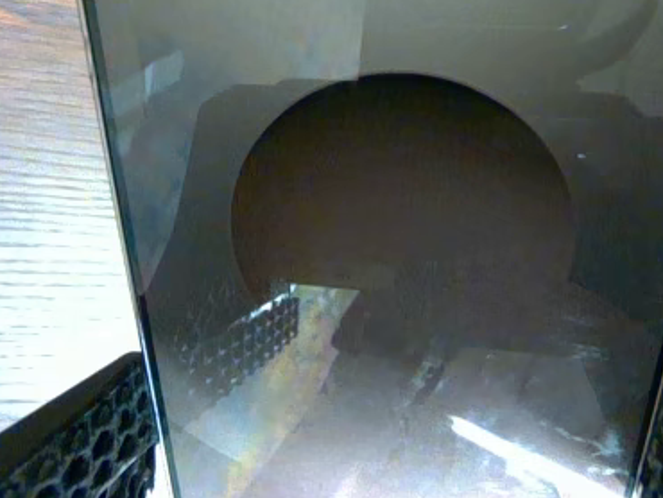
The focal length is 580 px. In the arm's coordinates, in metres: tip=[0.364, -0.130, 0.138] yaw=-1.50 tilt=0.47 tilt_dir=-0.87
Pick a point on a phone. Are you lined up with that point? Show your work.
Phone: at (418, 47)
Going straight down, the gripper lands at: (397, 389)
Gap right in the picture: about -0.001 m
Gap up in the picture: about 0.053 m
Picture right, in the arm's axes = (cos(yaw), sin(yaw)) = (cos(-1.50), sin(-1.50)) = (0.071, -0.997)
Picture up, in the arm's axes = (-sin(yaw), cos(yaw)) = (0.997, 0.071)
Move = gap right * picture right + gap up * picture up = -0.001 * (0.071, -0.997) + 0.053 * (0.997, 0.071) = (0.053, 0.005) m
New position = tip + move = (0.364, -0.130) + (0.053, 0.005) = (0.417, -0.125) m
Length of the move = sqrt(0.053^2 + 0.005^2) = 0.053 m
Lined up (within 0.02 m)? 0.053 >= 0.02, so no
